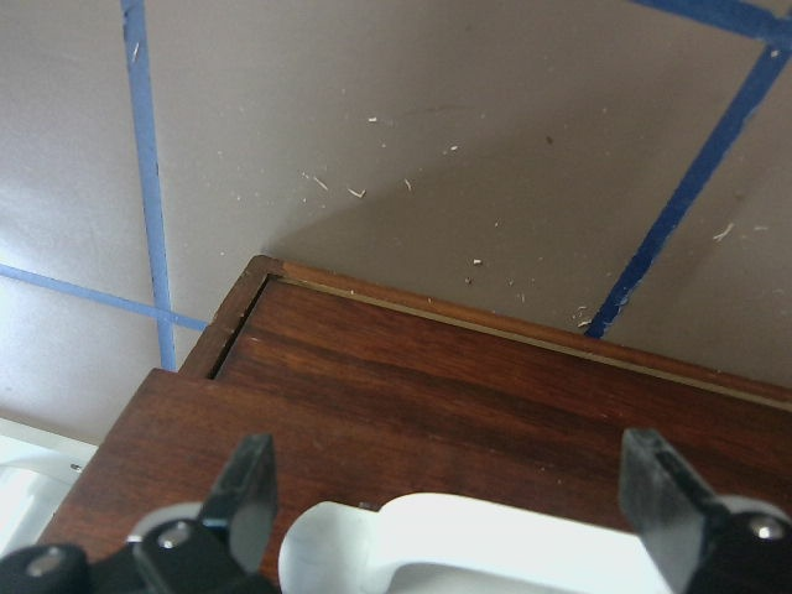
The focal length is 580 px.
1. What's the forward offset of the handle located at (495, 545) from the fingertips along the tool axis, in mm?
16
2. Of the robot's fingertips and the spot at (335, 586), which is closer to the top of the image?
the robot's fingertips
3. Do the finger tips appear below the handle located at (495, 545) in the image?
no
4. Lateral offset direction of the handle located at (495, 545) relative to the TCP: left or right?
right
